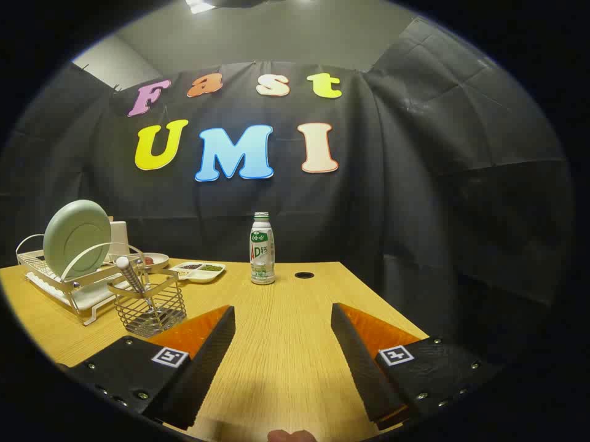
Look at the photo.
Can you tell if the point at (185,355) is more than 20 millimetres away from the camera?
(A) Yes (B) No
A
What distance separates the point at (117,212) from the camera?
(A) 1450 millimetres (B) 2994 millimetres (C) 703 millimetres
C
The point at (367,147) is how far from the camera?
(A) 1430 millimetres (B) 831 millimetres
B
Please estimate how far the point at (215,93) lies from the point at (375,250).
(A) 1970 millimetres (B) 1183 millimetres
B
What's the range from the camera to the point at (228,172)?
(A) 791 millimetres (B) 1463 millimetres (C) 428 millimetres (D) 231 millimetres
A
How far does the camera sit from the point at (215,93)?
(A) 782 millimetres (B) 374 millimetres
A
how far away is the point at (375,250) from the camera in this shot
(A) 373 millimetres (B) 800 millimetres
B
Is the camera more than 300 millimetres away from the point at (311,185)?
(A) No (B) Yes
B
